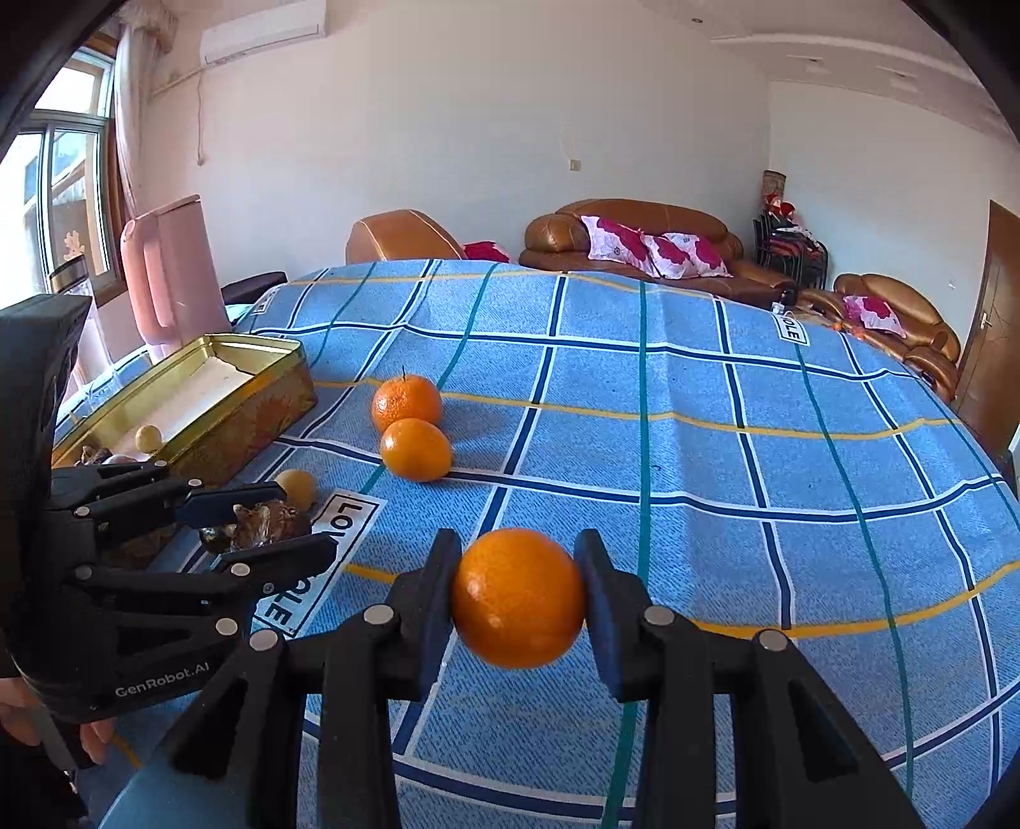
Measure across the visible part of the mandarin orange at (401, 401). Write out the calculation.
True span ~ 4.7 cm
Edges: (370, 406), (440, 396)
Span in the image = sqrt((440 - 370)**2 + (406 - 396)**2) = 71 px
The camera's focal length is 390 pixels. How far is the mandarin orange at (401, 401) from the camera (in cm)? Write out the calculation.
Depth = focal length * true span / span in the image = 390 * 4.7 / 71 = 25.8 cm
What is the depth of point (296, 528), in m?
0.142
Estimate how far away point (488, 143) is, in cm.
202.6
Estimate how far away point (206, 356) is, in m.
0.330
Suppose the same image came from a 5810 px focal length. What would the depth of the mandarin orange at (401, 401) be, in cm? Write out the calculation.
Depth = focal length * true span / span in the image = 5810 * 4.7 / 71 = 384.6 cm
